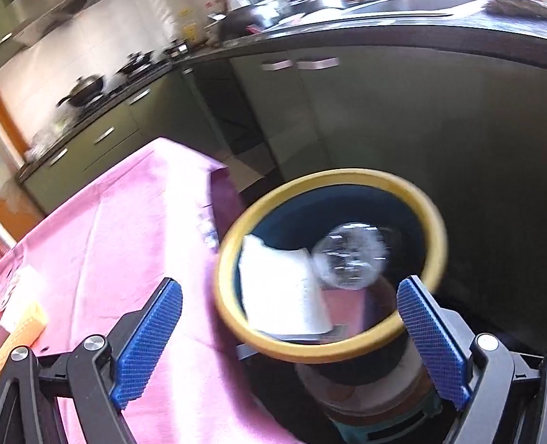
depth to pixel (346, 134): 69.5 centimetres
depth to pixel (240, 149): 164.5 centimetres
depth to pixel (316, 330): 29.4 centimetres
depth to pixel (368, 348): 19.9 centimetres
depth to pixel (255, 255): 33.9 centimetres
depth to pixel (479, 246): 51.0 centimetres
